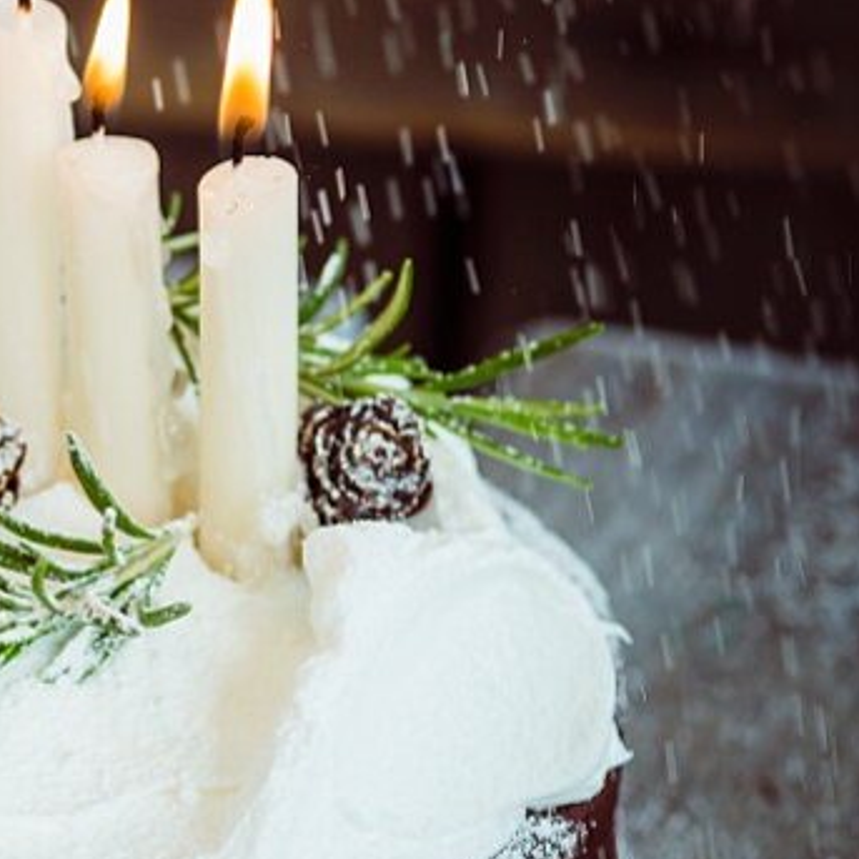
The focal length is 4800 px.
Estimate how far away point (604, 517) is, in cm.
102.5
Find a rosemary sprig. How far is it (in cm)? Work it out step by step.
Location: (389, 364)
Endpoints: (164, 254), (622, 447)
Span in pixels = √((622 − 164)² + (447 − 254)²) = 497 px
True span ≈ 8.9 cm
Depth = focal length × true span / span in pixels = 4800 × 8.9 / 497 = 86.0 cm
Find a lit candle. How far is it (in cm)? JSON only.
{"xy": [21, 179], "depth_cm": 80.9}
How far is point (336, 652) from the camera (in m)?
0.781
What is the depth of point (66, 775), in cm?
77.6
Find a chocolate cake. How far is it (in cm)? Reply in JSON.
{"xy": [101, 830], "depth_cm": 76.7}
